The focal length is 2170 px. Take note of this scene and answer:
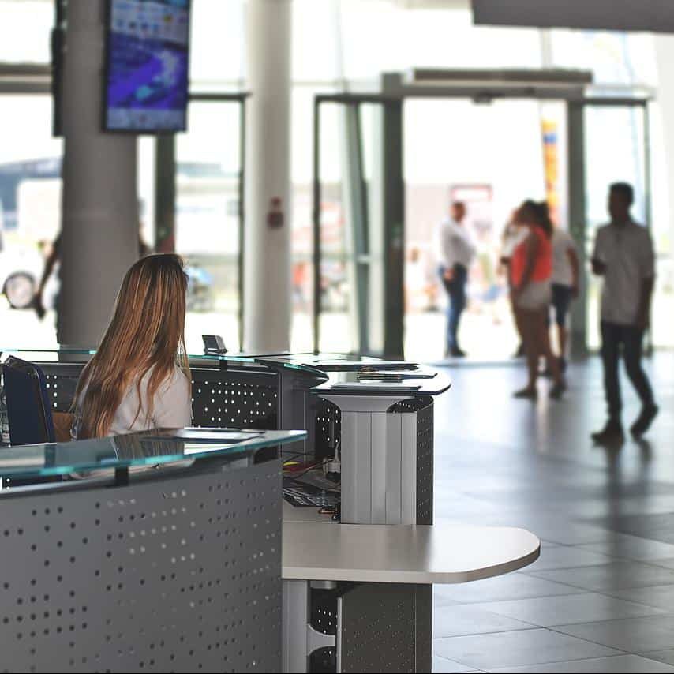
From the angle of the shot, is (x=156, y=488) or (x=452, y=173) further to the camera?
(x=452, y=173)

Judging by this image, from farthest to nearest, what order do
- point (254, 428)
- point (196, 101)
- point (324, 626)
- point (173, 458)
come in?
point (196, 101), point (254, 428), point (324, 626), point (173, 458)

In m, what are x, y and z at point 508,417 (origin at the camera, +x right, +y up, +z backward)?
(1.37, -0.65, -17.39)

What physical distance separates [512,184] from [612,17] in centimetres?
1547

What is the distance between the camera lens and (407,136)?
27.6 m

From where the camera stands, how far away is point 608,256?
1502cm

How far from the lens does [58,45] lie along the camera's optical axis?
14.1 m

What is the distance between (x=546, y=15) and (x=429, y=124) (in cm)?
1477

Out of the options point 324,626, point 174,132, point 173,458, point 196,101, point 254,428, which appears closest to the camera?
point 173,458

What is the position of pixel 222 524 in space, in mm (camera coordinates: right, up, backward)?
(-253, -416, -4819)

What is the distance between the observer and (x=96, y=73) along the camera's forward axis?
548 inches

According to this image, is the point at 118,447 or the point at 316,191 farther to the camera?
the point at 316,191

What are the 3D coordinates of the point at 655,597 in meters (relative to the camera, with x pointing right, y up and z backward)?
(1.23, -1.00, -8.38)

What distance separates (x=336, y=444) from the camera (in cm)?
716

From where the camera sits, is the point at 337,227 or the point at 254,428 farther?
the point at 337,227

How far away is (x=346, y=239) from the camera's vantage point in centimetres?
2586

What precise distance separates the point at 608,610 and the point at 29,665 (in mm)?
4044

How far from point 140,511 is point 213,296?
20.7 metres

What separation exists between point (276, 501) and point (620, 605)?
3.40m

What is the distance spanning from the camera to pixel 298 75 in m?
26.5

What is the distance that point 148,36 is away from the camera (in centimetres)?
1363

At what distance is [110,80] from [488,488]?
3597 mm

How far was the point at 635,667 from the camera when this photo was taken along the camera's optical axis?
693 cm
